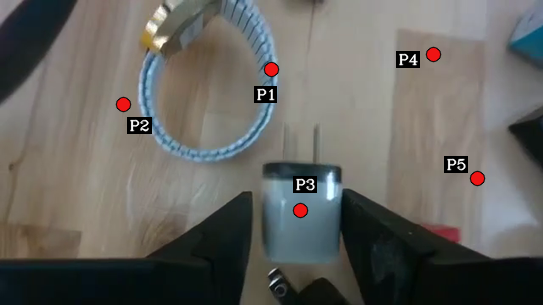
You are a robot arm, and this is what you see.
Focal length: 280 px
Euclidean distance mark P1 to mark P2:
7.1 cm
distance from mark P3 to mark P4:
10.8 cm
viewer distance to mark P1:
10.9 cm
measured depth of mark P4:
13.6 cm
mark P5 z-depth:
12.9 cm
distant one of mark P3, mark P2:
mark P2
